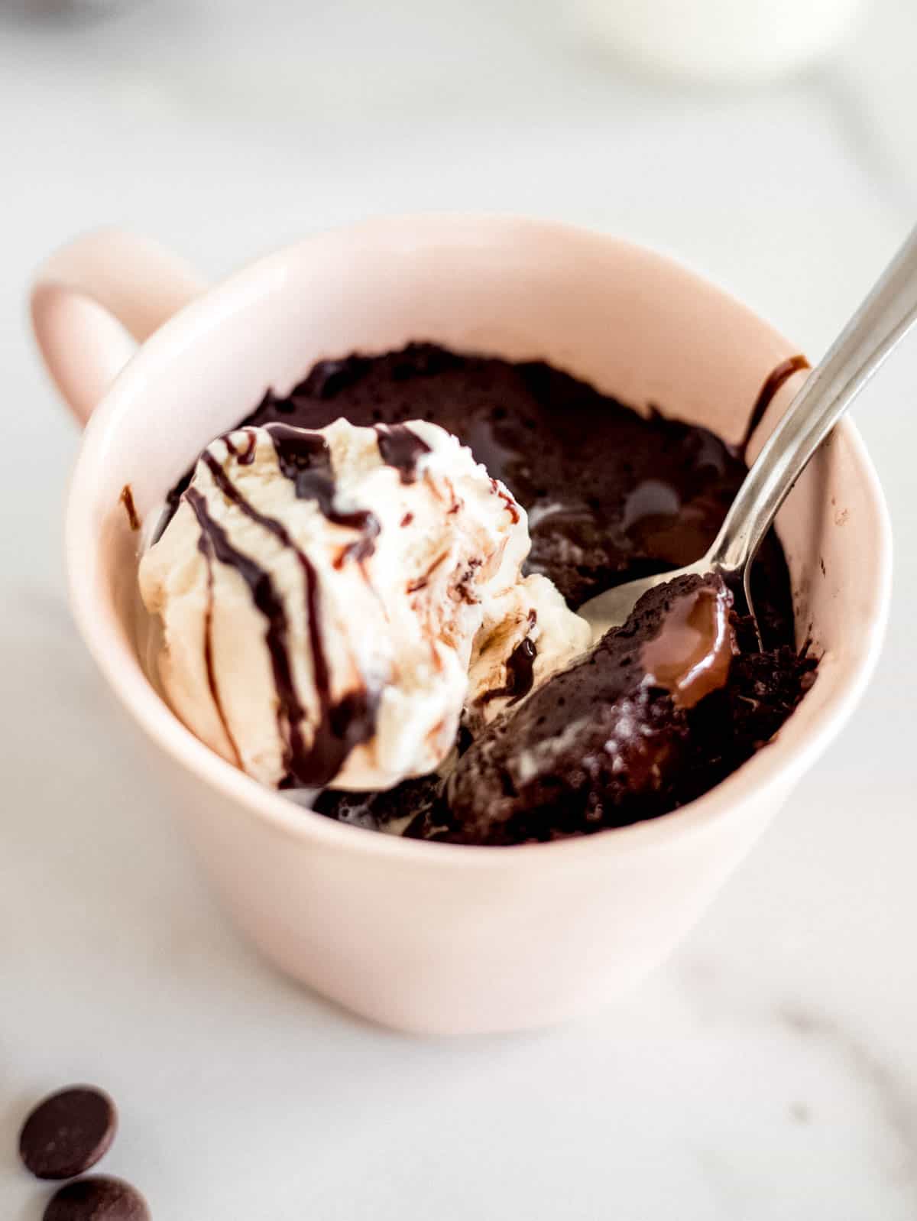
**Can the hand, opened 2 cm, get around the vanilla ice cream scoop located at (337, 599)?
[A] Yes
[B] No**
[B]

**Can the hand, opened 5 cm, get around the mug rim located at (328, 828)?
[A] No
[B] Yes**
[A]

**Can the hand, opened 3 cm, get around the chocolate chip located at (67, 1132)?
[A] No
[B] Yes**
[B]

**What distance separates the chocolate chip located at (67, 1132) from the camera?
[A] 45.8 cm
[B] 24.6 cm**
[B]

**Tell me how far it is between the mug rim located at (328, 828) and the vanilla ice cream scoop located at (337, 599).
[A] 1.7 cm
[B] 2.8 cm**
[B]

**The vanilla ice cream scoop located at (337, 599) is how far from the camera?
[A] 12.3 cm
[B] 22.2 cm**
[B]

